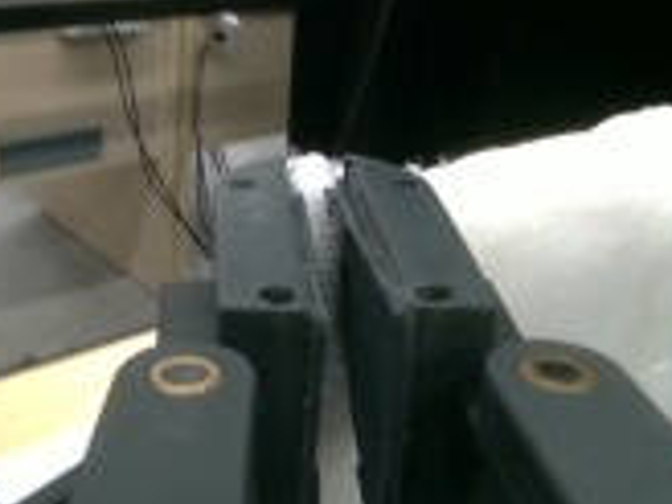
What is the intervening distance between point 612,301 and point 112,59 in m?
1.532

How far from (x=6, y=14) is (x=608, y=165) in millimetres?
1075

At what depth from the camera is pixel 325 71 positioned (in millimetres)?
1563

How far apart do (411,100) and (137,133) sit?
0.517 metres

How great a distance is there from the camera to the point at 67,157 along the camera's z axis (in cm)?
160.3

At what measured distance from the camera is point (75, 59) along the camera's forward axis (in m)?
1.531

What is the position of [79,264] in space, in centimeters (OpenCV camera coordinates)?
(-58.7, 2.8, 198.8)

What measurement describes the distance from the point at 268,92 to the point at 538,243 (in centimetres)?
171.9

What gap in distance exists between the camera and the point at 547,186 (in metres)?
0.153

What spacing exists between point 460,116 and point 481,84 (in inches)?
2.94

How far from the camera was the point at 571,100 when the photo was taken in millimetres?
1520

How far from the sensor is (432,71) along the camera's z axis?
1.621 metres

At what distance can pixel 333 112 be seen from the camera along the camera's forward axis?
5.258ft

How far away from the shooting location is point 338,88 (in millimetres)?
1583

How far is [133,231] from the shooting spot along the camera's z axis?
1.895 meters

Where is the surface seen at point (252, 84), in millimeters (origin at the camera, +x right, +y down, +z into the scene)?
(-174, -342, 1787)

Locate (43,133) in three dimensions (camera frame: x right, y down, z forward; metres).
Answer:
(-0.530, -0.214, 1.547)
